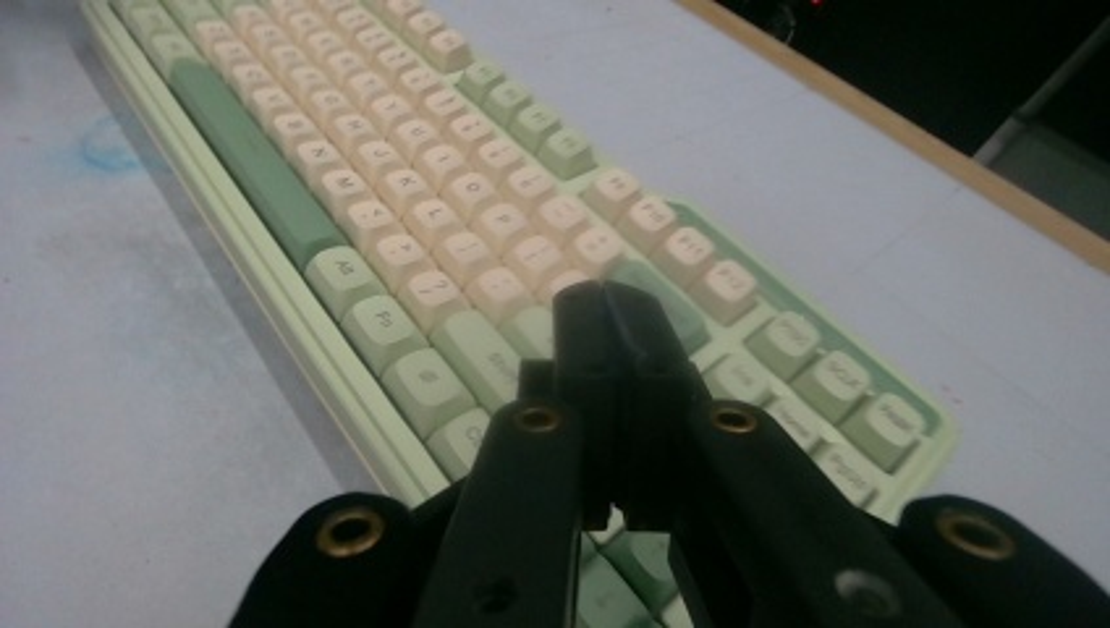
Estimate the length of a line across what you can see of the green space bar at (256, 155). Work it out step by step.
True size ≈ 1.7 cm
Endpoints: (231, 173), (272, 144)
Size in the image = √((272 - 231)² + (173 - 144)²) = 50 px
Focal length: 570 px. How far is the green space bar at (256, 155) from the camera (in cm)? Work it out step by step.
Distance = focal length × true size / size in the image = 570 × 1.7 / 50 = 19.4 cm
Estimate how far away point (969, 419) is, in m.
0.231
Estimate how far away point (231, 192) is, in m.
0.195
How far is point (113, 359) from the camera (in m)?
0.170
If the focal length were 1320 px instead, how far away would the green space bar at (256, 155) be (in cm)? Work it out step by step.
Distance = focal length × true size / size in the image = 1320 × 1.7 / 50 = 44.9 cm
